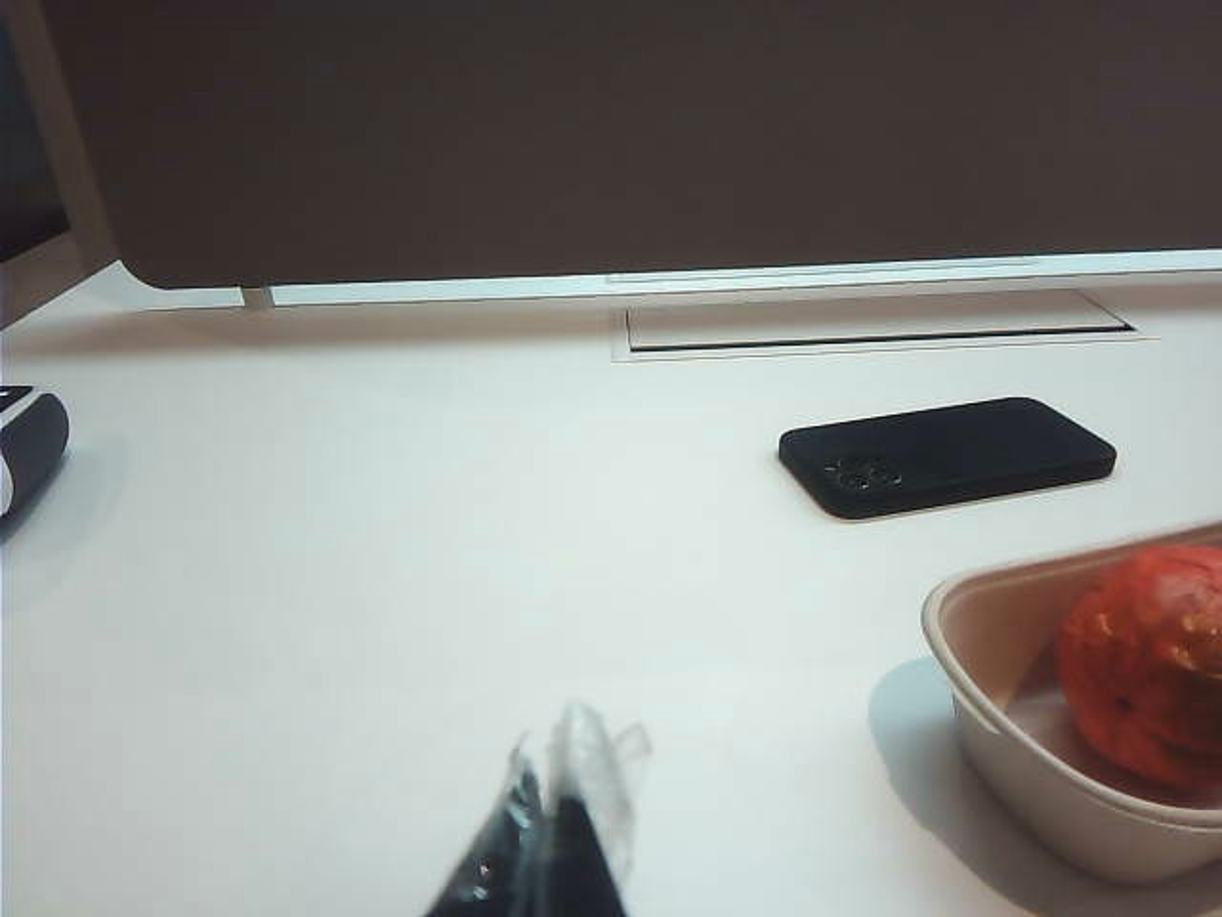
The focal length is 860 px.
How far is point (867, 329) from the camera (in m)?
0.657
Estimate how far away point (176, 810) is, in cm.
28.5
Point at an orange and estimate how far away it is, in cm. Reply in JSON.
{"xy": [1150, 660], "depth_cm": 25.6}
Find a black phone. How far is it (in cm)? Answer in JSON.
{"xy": [946, 455], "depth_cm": 46.1}
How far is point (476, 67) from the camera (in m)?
0.634
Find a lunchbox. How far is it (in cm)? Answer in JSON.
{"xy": [1041, 788], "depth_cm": 24.1}
